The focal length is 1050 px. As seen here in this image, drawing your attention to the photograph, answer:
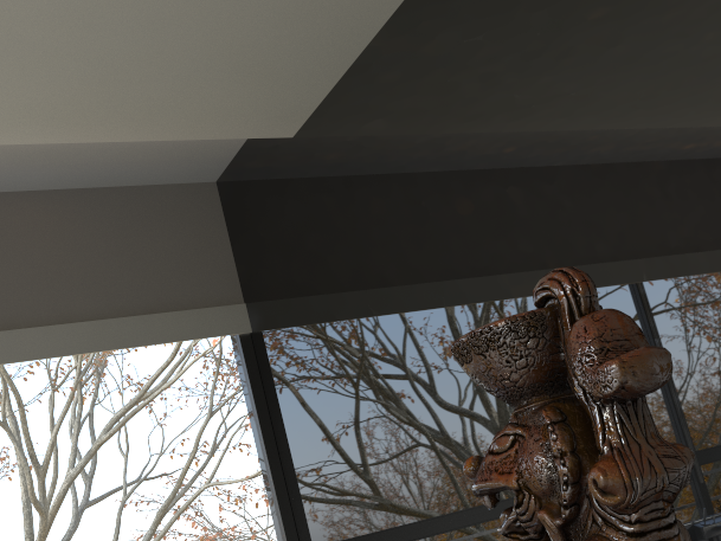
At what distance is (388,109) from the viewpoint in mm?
3901

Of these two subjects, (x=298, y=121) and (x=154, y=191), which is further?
(x=154, y=191)

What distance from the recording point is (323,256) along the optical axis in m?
4.48

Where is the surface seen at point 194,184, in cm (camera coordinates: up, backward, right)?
(44, -543, -84)

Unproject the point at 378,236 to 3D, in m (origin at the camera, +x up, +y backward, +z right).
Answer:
(0.13, -4.06, 0.07)

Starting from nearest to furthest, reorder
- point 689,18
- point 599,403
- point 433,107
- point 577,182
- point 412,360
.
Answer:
point 599,403 → point 689,18 → point 577,182 → point 433,107 → point 412,360

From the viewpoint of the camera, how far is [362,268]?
4191 millimetres

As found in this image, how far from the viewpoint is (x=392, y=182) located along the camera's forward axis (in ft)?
12.9

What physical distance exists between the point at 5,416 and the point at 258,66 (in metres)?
14.1

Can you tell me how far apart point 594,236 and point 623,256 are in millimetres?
127

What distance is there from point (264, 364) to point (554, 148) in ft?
8.09

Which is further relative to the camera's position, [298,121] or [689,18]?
[298,121]

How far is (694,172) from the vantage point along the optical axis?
2611 millimetres

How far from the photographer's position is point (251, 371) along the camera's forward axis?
5215 millimetres

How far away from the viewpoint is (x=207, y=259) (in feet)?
17.4

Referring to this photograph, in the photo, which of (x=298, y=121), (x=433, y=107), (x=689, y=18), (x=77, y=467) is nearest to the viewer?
(x=689, y=18)

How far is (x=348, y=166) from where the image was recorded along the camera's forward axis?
13.8 ft

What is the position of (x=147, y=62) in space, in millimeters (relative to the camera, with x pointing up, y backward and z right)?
(718, -3741, -734)

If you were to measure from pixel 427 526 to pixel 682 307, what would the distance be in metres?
1.63

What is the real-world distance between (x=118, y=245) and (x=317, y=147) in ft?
4.18

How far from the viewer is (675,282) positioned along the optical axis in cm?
270

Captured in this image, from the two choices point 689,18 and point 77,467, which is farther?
point 77,467

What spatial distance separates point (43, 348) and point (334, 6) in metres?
2.15
